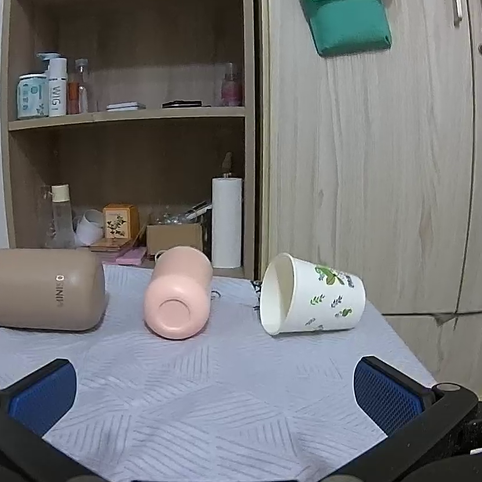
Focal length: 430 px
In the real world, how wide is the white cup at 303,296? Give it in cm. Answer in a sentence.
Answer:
It measures about 6.1 cm.
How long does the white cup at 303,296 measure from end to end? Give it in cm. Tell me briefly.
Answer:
9.7 cm, roughly.
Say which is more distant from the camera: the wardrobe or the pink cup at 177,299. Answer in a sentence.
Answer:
It's the wardrobe.
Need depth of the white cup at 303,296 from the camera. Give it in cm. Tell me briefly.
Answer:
Estimated at 34.5 cm.
